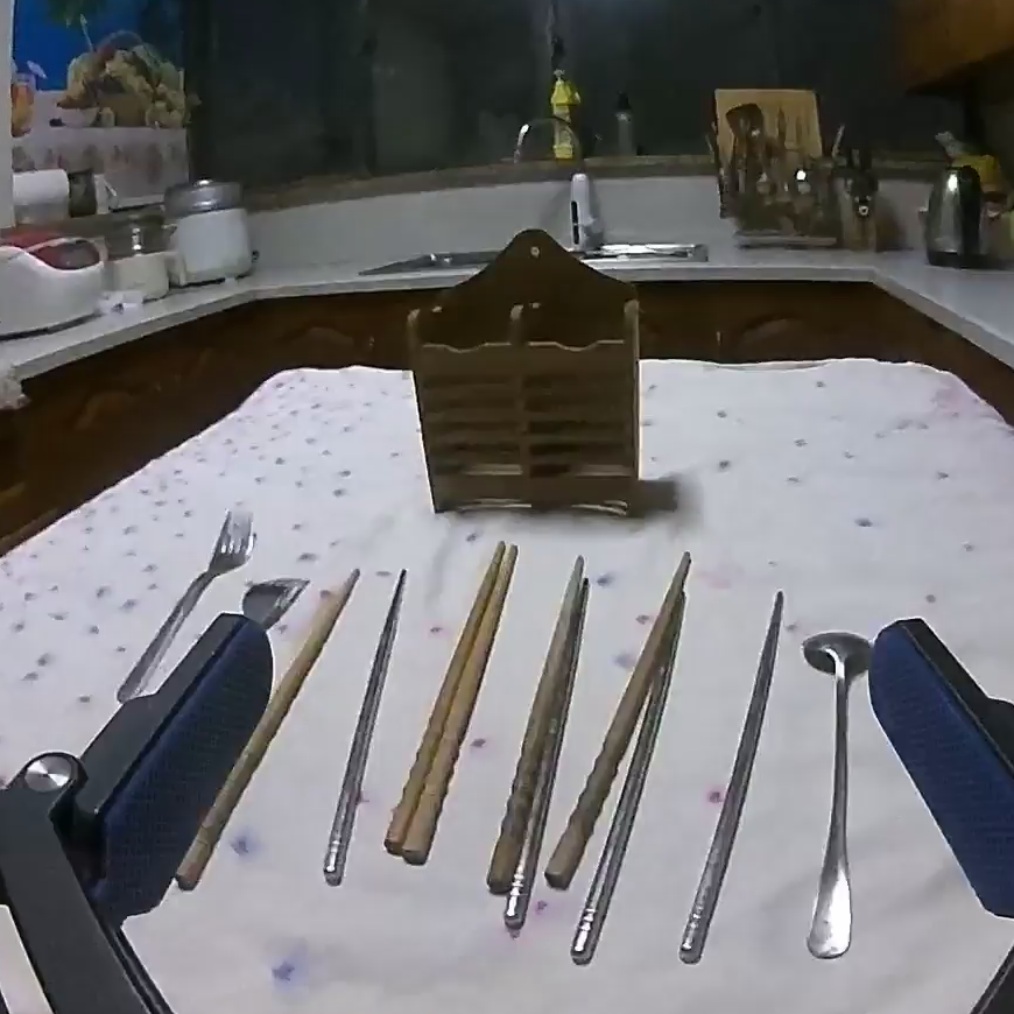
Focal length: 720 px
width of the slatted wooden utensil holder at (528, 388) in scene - 0.15 m
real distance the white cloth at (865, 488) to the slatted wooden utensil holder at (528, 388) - 0.25 m
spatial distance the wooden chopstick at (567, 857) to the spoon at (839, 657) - 0.16 m
